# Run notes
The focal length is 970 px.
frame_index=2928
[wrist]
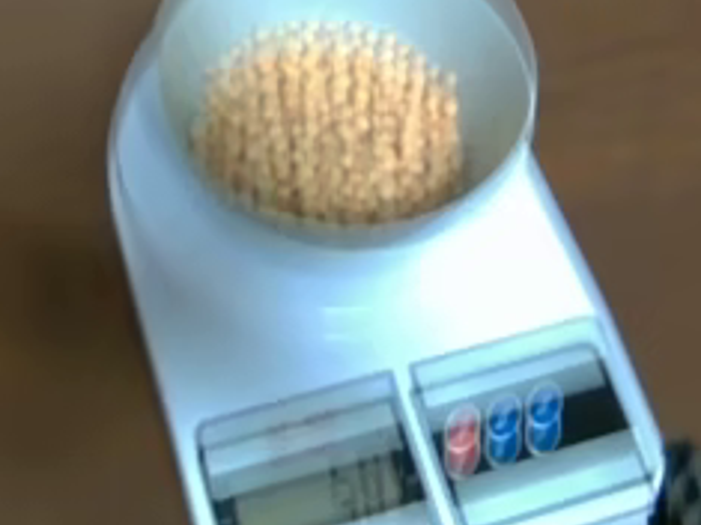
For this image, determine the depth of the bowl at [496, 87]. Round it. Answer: Roughly 32 centimetres.
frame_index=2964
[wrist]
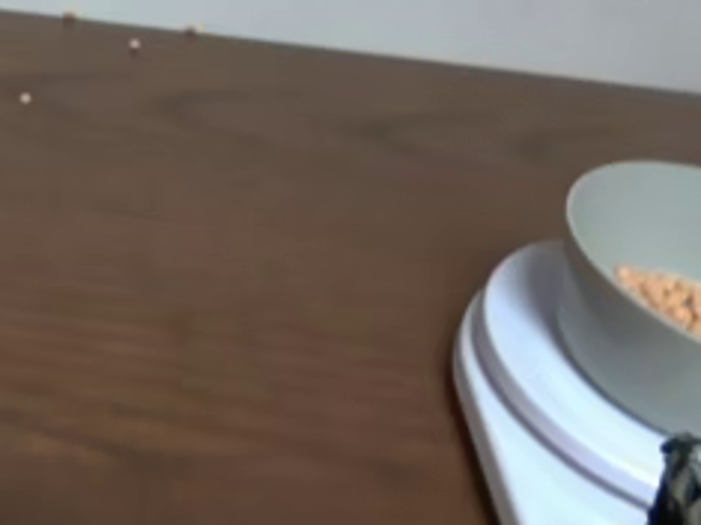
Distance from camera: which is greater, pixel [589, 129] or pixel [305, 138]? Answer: Pixel [589, 129], by depth.
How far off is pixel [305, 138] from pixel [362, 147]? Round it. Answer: Looks like 3 centimetres.
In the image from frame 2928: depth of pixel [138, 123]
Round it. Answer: 33 centimetres or so.
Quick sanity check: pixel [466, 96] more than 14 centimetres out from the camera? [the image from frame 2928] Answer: Yes.
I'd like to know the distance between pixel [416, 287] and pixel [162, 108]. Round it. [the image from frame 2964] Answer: 18 centimetres or so.
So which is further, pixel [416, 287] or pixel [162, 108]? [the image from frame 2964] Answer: Pixel [162, 108], by depth.
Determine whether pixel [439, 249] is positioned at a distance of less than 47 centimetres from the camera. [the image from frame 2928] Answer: Yes.
